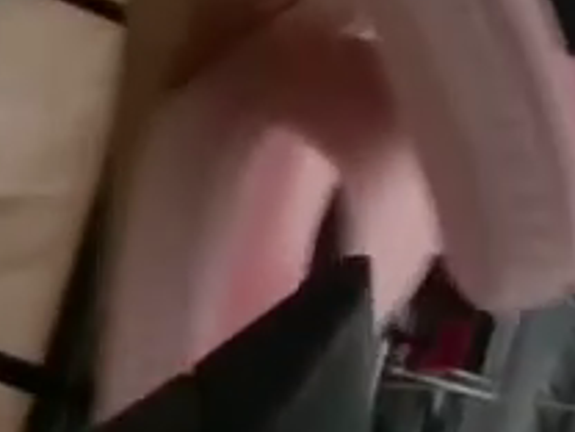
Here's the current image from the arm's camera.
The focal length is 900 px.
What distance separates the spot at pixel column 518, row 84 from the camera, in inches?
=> In camera coordinates, the spot at pixel column 518, row 84 has a depth of 5.7 in.
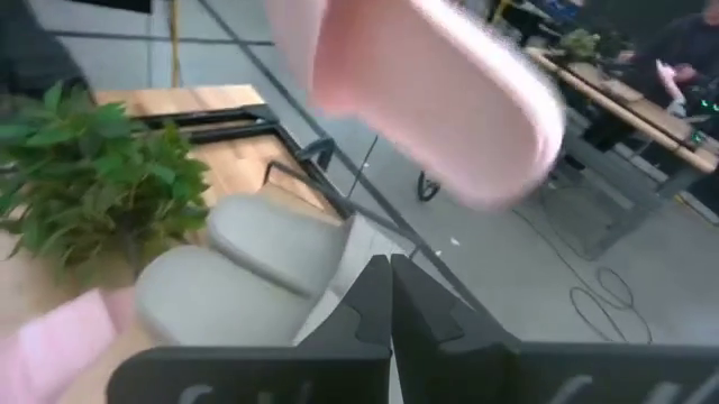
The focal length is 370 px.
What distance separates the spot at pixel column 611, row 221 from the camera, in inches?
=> In camera coordinates, the spot at pixel column 611, row 221 has a depth of 108.6 in.
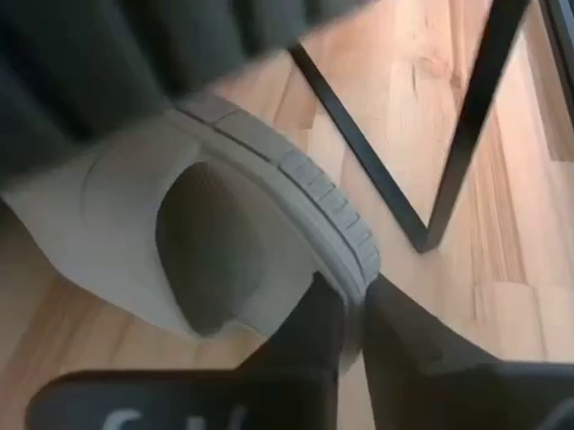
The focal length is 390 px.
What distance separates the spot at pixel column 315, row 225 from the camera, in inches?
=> In camera coordinates, the spot at pixel column 315, row 225 has a depth of 3.7 in.
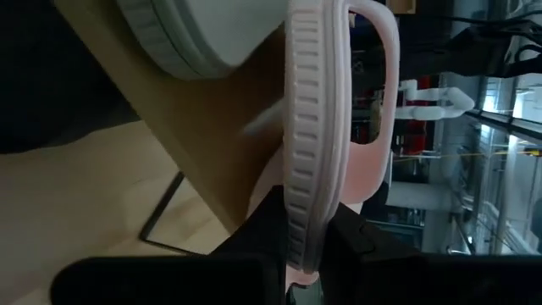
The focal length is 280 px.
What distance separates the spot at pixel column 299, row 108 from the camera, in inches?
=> In camera coordinates, the spot at pixel column 299, row 108 has a depth of 2.9 in.
